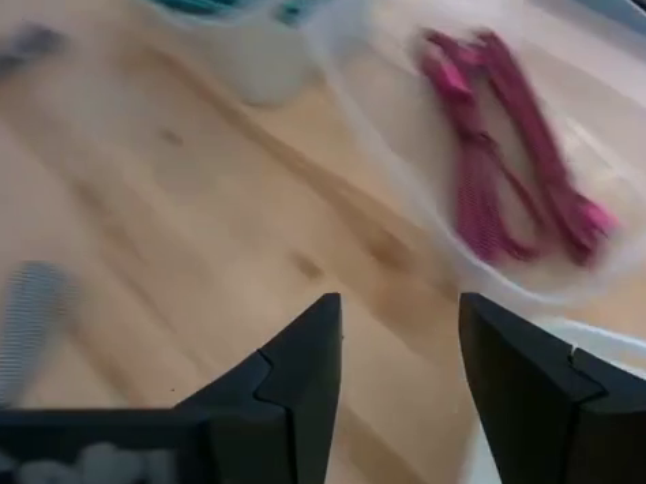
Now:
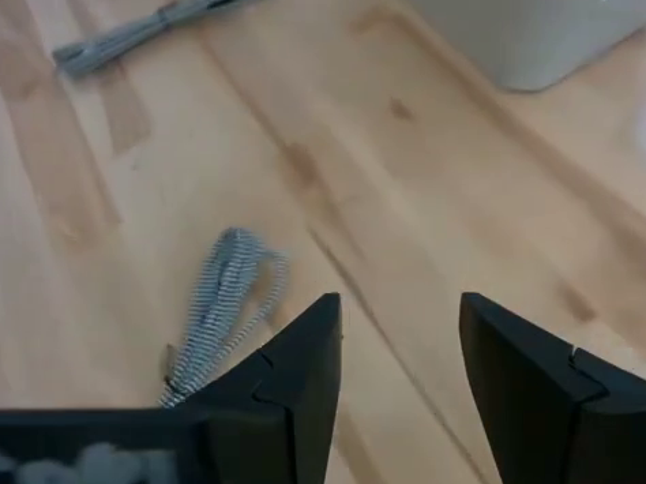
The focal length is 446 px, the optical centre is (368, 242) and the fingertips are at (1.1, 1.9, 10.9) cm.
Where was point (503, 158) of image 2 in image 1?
[253, 164]
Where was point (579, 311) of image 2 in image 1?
[309, 270]
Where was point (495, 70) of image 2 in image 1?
[241, 90]
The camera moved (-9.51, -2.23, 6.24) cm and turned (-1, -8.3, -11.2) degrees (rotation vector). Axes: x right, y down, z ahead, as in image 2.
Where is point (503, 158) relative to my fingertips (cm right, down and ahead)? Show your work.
Same point in image 1: (253, 164)
Lens distortion: small
With the camera's turn undone = (253, 164) rotated by (1, 8.3, 11.2) degrees = (337, 144)
Shift in x = 337 - 503 = -166 px
Pixels from centre = 337 - 368 = -31 px
Depth = (focal length * move right - pixels from centre * move ahead) / shift = (446 * (-9.51) - (-31) * 6.24) / (-166) = (-4241.46 - (-193.44)) / (-166) = -4048.02 / (-166) = 24.4 cm
Right of the camera = (x - centre x) * depth / focal length = (503 - 368) * 24.4 / 446 = 7.4 cm
Down from the camera = (y - centre y) * depth / focal length = (158 - 242) * 24.4 / 446 = -4.6 cm
Offset = (right, down, depth) - fingertips = (7.4, -4.6, 24.4) - (1.1, 1.9, 10.9) = (6.3, -6.5, 13.5) cm
Would the fingertips close on that exact spot? no
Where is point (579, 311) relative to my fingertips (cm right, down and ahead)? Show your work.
Same point in image 1: (309, 270)
Lens distortion: small
With the camera's turn undone = (309, 270) rotated by (1, 8.3, 11.2) degrees = (370, 256)
Shift in x = 370 - 579 = -209 px
Pixels from centre = 370 - 368 = 2 px
Depth = (focal length * move right - pixels from centre * move ahead) / shift = (446 * (-9.51) - 2 * 6.24) / (-209) = (-4241.46 - 12.48) / (-209) = -4253.94 / (-209) = 20.4 cm
Right of the camera = (x - centre x) * depth / focal length = (579 - 368) * 20.4 / 446 = 9.7 cm
Down from the camera = (y - centre y) * depth / focal length = (311 - 242) * 20.4 / 446 = 3.2 cm
Offset = (right, down, depth) - fingertips = (9.7, 3.2, 20.4) - (1.1, 1.9, 10.9) = (8.6, 1.3, 9.5) cm
Would the fingertips close on that exact spot? no
